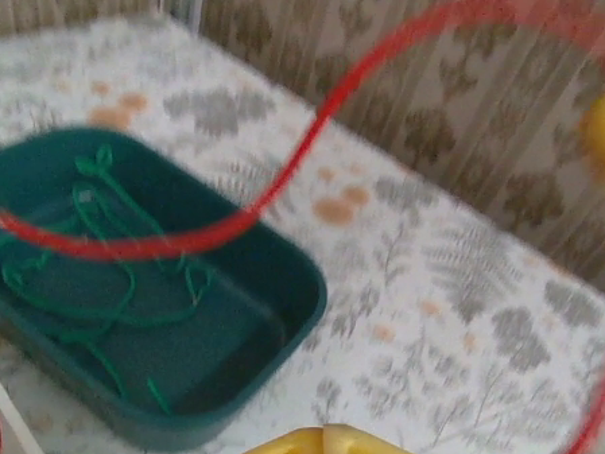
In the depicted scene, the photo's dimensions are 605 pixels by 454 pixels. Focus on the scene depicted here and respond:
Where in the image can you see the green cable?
(131, 284)

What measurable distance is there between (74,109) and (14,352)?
278mm

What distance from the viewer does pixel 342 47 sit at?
0.65 meters

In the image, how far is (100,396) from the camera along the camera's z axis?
252 millimetres

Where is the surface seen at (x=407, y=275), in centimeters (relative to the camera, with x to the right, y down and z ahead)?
(9.4, 4.4, 46.8)

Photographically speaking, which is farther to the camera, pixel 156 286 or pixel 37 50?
pixel 37 50

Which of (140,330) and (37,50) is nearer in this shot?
(140,330)

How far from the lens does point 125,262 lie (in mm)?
395

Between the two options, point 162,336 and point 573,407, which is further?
point 573,407

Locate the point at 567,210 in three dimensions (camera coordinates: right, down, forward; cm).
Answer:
(28.8, -1.7, 56.3)

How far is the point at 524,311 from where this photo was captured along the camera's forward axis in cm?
47.2

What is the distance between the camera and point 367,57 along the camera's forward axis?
0.60 meters

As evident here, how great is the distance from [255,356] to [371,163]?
0.29 m

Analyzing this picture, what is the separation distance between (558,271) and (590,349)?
3.80 inches

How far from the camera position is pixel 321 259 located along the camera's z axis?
455mm

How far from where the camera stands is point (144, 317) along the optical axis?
36.4cm

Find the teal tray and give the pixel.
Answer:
(231, 398)

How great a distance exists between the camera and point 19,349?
32.6cm

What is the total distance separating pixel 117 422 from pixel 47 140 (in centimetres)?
21.6
